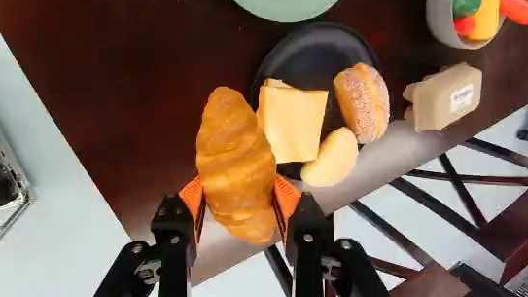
Could you tell me the width of the pale roll (cm)? Leave out the unit.
Answer: 6.1
Could you figure out which of the counter and the croissant is farther away?
Answer: counter
Give me the depth of the pale roll. (in cm) Leave out the unit.
Answer: 37.3
The pale roll length (cm)? Leave out the unit.
Answer: 10.8
How far does the sprinkled bun lie from the point of view of this shot (cm)? Leave out the unit.
Answer: 35.3
